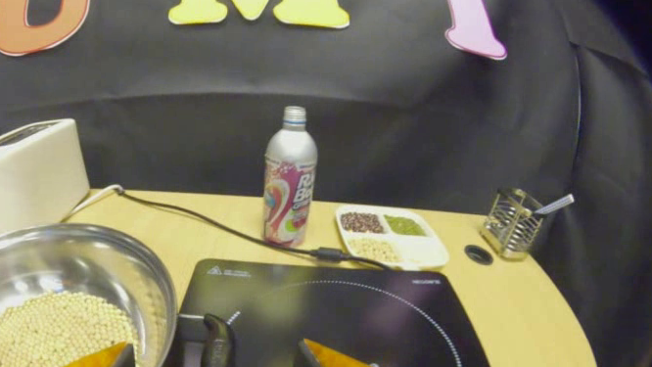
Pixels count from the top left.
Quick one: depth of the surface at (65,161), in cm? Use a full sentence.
The range from the camera to the surface at (65,161) is 38.5 centimeters.

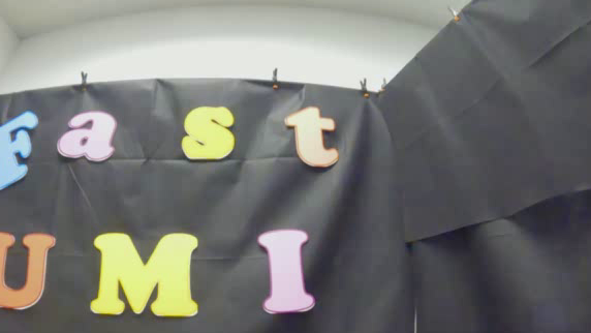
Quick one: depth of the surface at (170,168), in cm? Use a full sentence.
The range from the camera to the surface at (170,168) is 118.5 centimeters.

